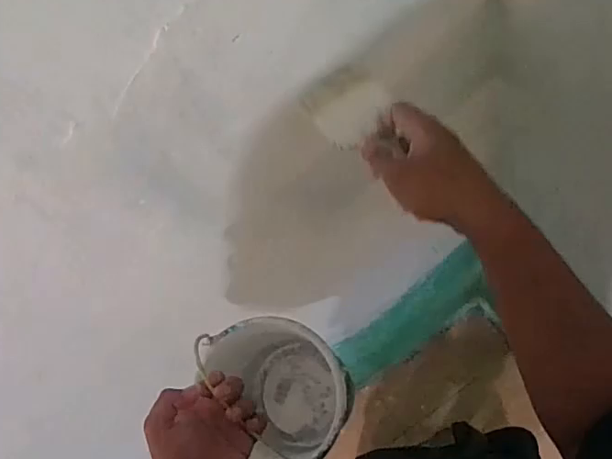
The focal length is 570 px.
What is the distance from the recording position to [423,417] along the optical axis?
6.621 feet

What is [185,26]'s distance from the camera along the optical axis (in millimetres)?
380

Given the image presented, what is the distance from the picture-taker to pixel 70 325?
0.601 meters

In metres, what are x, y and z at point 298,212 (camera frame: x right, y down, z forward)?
(-0.009, -0.021, 0.678)

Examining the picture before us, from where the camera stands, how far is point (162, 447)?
439 mm

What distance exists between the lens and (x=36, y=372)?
0.637m

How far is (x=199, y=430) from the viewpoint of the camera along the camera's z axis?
460 mm

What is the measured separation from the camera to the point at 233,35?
417 mm

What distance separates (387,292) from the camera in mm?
1198

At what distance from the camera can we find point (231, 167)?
54.2 cm

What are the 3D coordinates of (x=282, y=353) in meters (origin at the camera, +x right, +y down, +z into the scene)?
(-0.029, 0.167, 0.750)
